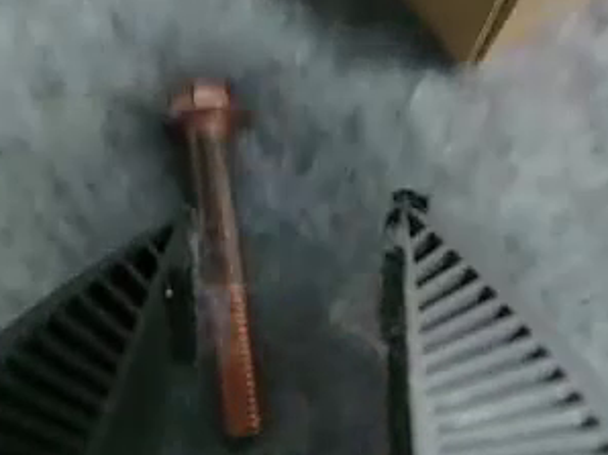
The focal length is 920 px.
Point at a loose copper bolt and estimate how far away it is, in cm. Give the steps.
Location: (217, 305)
Edges: (200, 80), (260, 430)
Apparent size = √((260 − 200)² + (430 − 80)²) = 355 px
Real size ≈ 7.6 cm
Distance = focal length × real size / apparent size = 920 × 7.6 / 355 = 19.7 cm
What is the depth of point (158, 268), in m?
0.121
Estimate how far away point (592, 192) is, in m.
0.213
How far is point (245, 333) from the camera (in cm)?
19.2
